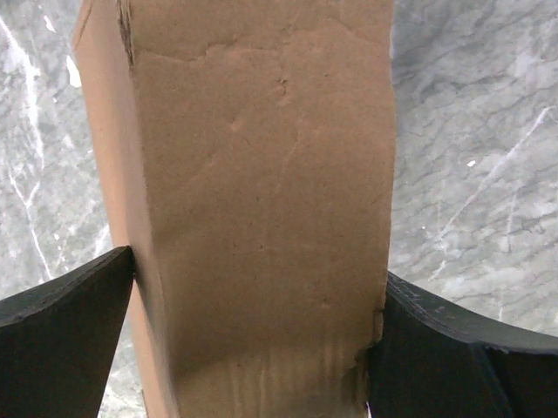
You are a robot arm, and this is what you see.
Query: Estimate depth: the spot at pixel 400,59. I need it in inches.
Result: It's about 8.7 inches away.
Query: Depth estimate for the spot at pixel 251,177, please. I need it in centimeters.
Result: Roughly 9.5 centimeters from the viewpoint.
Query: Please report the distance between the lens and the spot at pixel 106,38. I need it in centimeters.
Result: Roughly 10.3 centimeters from the viewpoint.
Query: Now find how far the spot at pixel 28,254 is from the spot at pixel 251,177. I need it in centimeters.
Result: My estimate is 31.7 centimeters.
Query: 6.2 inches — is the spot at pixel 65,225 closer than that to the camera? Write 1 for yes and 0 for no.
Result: 0
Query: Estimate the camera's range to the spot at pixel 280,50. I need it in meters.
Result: Roughly 0.089 meters from the viewpoint.
